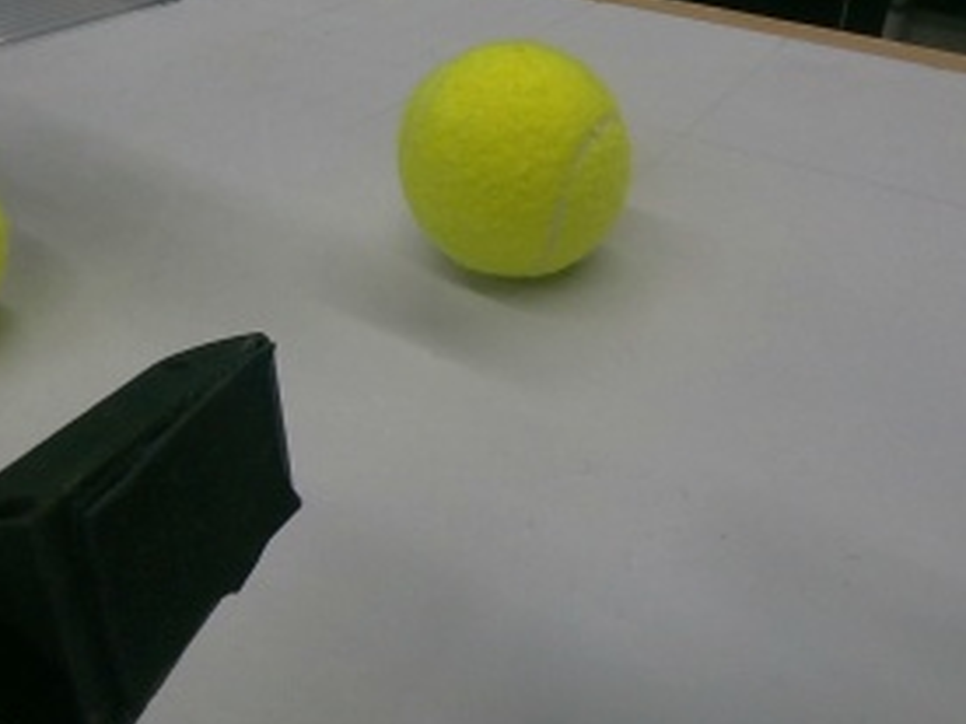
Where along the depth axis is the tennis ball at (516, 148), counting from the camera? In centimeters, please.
It's 19.1 centimetres away.

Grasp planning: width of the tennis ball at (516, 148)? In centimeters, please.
Best guess: 6.1 centimetres.

